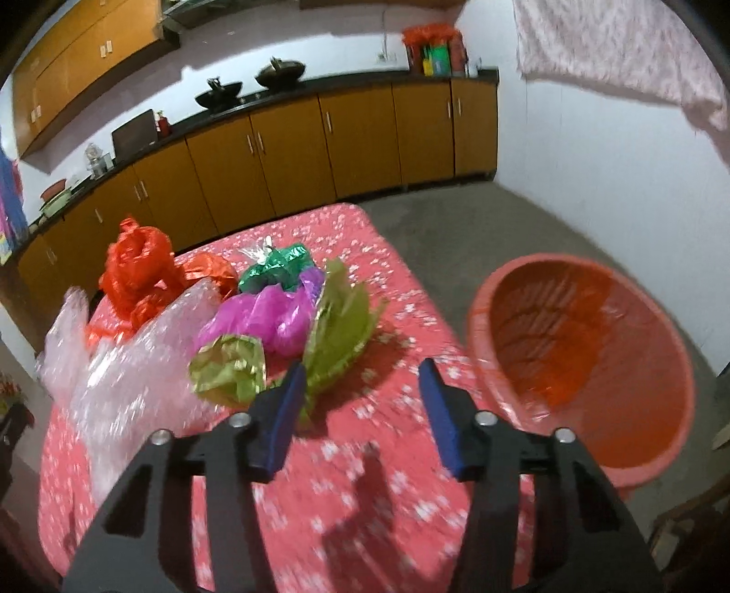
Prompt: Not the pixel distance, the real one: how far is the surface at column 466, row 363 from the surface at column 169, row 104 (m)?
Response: 2.303 m

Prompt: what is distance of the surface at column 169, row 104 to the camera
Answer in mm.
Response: 1272 mm

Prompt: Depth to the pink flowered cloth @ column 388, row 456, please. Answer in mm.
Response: 157 mm

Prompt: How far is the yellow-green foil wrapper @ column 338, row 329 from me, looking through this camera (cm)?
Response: 18.6 cm

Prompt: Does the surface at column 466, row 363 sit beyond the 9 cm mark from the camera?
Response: yes

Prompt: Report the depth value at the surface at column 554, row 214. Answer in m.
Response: 1.326 m

